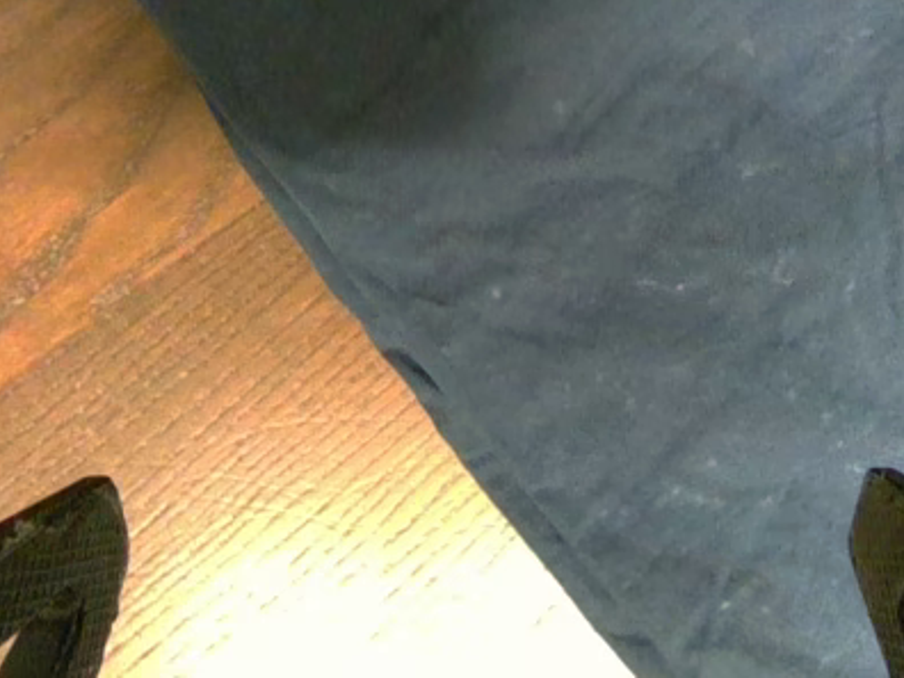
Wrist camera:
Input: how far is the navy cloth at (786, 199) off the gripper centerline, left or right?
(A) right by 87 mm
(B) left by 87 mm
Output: (A)
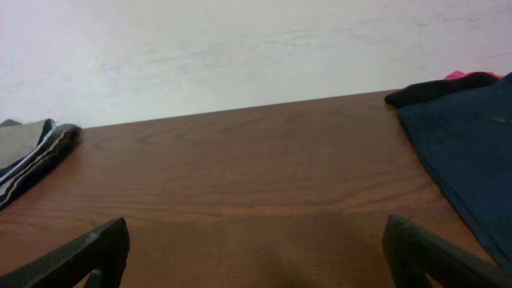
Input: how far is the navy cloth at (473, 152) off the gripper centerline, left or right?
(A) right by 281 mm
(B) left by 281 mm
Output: (A)
